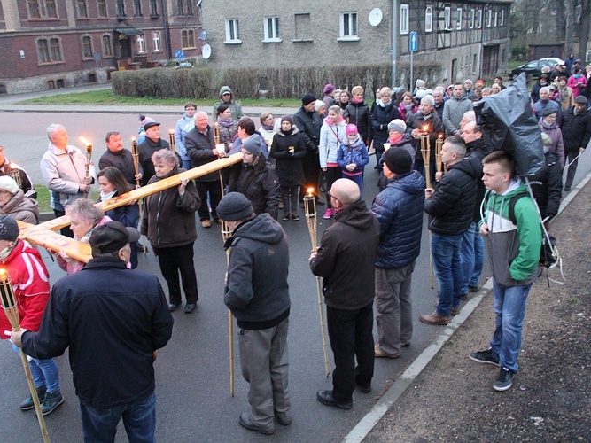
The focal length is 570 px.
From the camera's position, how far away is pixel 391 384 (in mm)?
5140

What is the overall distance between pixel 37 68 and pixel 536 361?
4324cm

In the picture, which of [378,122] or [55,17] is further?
[55,17]

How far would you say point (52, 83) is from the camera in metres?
42.4

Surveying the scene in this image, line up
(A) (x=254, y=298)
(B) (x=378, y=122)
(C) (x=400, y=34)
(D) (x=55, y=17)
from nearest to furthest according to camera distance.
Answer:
(A) (x=254, y=298) → (B) (x=378, y=122) → (C) (x=400, y=34) → (D) (x=55, y=17)

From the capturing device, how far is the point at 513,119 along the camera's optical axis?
14.7 ft

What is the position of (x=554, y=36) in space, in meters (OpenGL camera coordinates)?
(28.43, 20.30, -63.13)

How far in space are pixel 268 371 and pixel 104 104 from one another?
1118 inches

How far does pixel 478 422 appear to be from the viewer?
15.0ft

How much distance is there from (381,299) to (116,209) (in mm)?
3451

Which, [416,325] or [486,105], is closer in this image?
[486,105]

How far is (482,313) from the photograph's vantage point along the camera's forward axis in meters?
6.38

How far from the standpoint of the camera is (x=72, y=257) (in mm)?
4569

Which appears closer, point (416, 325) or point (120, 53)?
point (416, 325)

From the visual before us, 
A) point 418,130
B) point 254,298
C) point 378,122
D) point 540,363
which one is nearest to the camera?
point 254,298

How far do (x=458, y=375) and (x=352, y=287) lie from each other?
1.57 meters

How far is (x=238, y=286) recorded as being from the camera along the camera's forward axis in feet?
13.3

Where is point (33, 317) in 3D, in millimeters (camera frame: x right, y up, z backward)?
(-1984, -727, -4281)

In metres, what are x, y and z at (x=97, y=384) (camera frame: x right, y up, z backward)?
(-1.22, -1.01, -3.50)

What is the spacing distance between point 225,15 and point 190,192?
2956cm

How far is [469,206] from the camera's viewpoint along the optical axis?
19.0 ft

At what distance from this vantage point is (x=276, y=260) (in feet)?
13.7

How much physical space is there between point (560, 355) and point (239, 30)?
1224 inches
